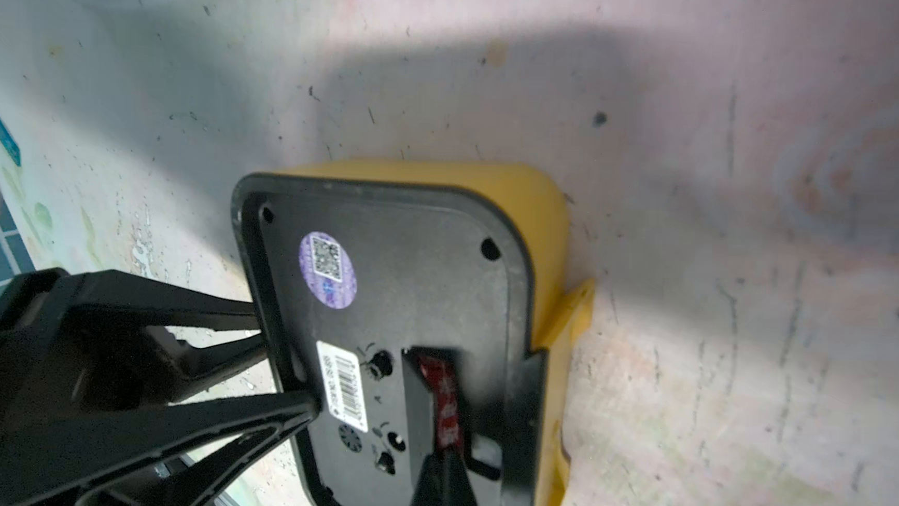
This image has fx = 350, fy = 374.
How far am I from the red battery near (440,404), measured at the fingertips, in mm? Digits only. Answer: 18
